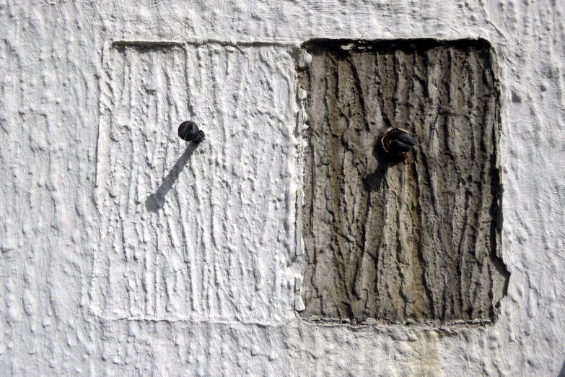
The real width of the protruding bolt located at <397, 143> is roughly 13 mm.
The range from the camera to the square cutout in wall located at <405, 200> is 232 mm.
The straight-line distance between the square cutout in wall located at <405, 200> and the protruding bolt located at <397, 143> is 27 mm.
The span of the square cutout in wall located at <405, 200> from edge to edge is 86 mm.
